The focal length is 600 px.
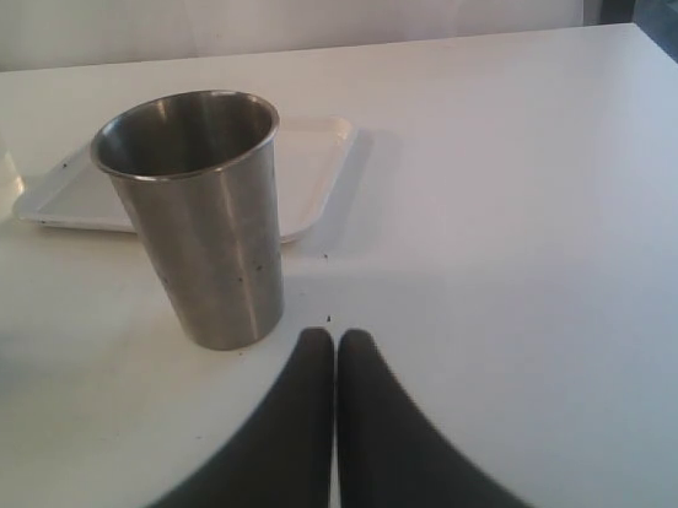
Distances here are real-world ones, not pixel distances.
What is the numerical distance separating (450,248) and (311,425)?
333 millimetres

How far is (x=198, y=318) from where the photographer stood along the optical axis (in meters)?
0.332

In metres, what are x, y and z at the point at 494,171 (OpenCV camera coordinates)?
(0.122, -0.065, 0.475)

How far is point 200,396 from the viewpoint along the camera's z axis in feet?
1.075

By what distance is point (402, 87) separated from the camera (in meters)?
0.613

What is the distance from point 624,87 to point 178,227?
18.29 inches

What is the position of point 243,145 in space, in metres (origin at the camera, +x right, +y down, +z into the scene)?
(-0.051, -0.059, 0.324)

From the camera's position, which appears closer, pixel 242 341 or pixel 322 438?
pixel 322 438

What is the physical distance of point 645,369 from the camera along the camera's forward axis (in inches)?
12.54

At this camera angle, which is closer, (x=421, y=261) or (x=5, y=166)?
(x=421, y=261)

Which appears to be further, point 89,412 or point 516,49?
point 516,49

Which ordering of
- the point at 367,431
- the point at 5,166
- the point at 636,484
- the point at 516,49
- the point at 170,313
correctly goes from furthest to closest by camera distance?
1. the point at 516,49
2. the point at 5,166
3. the point at 170,313
4. the point at 636,484
5. the point at 367,431

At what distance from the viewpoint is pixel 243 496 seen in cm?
6.5

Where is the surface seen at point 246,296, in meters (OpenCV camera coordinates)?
(-0.050, 0.023, 0.324)

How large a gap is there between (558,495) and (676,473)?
5.4cm

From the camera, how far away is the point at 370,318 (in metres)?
0.362

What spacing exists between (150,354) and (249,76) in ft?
1.349

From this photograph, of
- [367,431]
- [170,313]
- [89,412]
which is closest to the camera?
[367,431]

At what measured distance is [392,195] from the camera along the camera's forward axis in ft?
1.513

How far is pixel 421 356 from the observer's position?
33.7cm

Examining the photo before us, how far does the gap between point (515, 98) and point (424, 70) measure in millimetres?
114

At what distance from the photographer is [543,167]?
0.472m

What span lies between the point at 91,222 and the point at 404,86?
336mm
